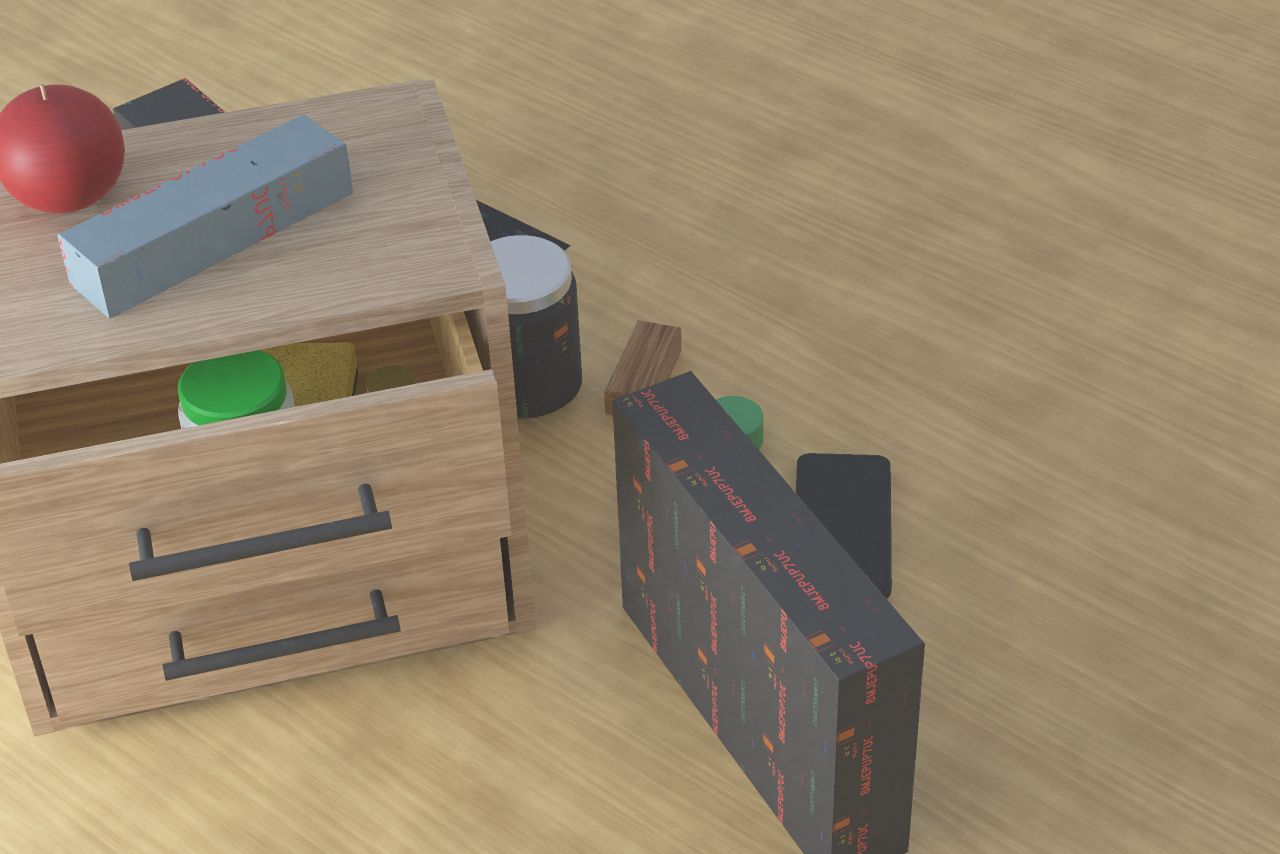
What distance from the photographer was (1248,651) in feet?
5.07

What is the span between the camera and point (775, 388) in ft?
5.76

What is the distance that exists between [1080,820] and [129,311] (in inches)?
26.19

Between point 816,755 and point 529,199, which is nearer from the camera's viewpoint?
point 816,755

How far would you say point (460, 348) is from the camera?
55.23 inches

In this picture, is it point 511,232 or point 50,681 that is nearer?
point 50,681

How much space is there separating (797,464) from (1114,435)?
23.8cm

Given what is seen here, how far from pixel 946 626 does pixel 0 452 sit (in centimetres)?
63.4

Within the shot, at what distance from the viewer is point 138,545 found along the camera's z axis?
52.41 inches

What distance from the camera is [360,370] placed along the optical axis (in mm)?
1538

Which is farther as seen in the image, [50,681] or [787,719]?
[50,681]

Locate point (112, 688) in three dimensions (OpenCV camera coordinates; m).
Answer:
(-0.343, 0.170, 1.495)

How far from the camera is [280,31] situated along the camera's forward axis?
2.14 m

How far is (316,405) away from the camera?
132.3 centimetres

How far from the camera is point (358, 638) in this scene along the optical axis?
147.1 centimetres

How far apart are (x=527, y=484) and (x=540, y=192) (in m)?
0.35

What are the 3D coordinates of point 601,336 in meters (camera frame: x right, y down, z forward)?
(-0.030, -0.071, 1.805)
